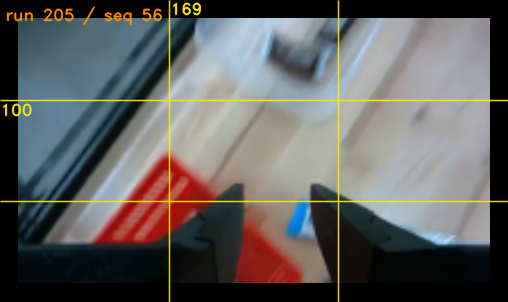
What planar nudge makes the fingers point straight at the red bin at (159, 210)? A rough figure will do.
left: 11 centimetres and down: 8 centimetres
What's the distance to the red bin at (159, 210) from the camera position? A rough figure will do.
24 centimetres
